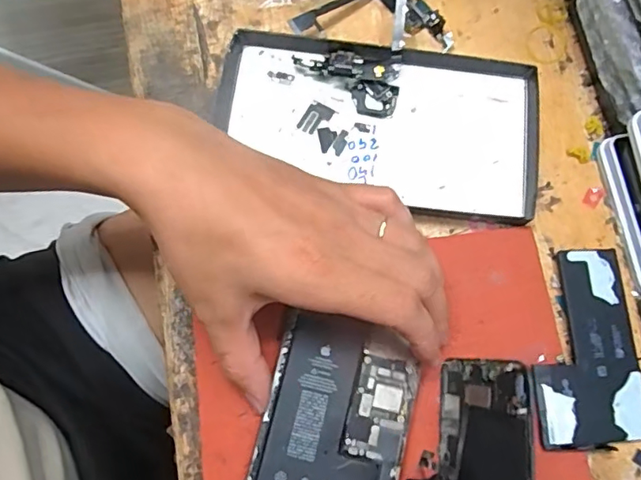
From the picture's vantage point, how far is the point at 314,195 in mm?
262

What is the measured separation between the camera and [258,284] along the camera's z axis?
242 mm

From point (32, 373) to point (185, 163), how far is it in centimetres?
27.2

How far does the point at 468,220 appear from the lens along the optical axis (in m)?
0.314

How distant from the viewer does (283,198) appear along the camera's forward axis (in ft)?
0.826

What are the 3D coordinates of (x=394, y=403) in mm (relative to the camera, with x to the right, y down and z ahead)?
(40, 88, 283)

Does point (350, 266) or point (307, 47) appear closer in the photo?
point (350, 266)

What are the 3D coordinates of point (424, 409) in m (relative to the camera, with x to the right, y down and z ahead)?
(0.056, 0.091, 0.284)

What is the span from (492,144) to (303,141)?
11.8 cm

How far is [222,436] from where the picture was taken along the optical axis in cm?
28.4

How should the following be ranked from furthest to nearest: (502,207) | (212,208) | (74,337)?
(74,337), (502,207), (212,208)

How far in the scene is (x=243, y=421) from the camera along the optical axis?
28.6 cm

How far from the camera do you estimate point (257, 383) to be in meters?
0.270

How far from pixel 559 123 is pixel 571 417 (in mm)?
179

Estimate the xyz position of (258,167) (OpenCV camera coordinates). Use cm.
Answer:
(-3.0, -3.5, 26.0)

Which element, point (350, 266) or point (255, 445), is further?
point (255, 445)

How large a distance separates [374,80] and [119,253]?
227 millimetres

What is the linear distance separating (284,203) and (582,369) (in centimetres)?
18.8

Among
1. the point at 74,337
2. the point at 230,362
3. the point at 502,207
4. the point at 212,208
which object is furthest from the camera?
the point at 74,337

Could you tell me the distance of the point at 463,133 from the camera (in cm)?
33.0

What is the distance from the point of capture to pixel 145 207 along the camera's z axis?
24.0 centimetres

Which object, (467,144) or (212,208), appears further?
(467,144)

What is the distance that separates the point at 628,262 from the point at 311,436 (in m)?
0.212
